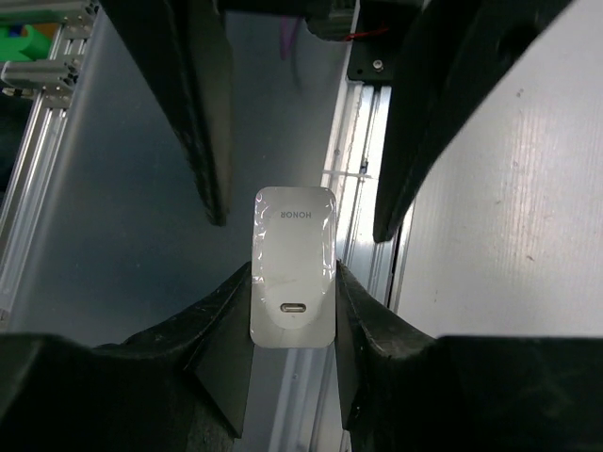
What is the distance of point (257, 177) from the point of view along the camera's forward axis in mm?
438

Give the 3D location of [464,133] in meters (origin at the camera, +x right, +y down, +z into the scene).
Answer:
(0.159, -0.093, 0.375)

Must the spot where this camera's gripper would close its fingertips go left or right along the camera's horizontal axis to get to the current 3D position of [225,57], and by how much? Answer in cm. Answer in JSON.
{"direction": "left", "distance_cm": 2.2}

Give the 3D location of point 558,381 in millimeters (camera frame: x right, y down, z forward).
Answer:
(21, 13, 31)

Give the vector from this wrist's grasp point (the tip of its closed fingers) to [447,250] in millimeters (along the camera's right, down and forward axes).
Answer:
(139, 7, 210)

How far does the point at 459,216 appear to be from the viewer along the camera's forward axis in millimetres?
362

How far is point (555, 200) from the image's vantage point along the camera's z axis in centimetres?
33.8

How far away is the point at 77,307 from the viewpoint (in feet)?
1.583

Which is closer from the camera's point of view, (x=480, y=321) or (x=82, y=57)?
(x=480, y=321)

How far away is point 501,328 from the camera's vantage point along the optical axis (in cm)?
33.2

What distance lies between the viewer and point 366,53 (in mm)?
415

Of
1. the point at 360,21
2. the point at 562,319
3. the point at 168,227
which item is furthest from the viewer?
the point at 168,227

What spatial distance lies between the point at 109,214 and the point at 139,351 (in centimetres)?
49.7

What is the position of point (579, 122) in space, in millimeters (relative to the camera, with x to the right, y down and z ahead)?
(255, -95, 345)

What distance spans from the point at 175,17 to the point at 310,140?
35.1 cm

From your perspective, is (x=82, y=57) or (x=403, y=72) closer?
(x=403, y=72)

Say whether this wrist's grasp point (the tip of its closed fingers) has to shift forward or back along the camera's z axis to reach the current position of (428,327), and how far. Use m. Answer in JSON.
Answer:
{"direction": "forward", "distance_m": 0.202}

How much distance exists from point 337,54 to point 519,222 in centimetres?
27.4

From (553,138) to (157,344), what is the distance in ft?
1.301

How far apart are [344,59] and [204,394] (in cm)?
42.9

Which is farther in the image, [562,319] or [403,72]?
[562,319]

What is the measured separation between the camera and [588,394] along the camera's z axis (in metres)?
0.030

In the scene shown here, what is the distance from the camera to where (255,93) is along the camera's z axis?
0.459m

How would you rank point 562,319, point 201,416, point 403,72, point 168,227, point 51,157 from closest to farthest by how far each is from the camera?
point 201,416 → point 403,72 → point 562,319 → point 168,227 → point 51,157

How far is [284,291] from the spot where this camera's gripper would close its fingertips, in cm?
2.4

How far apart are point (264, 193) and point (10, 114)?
85.5cm

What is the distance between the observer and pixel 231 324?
3.82 inches
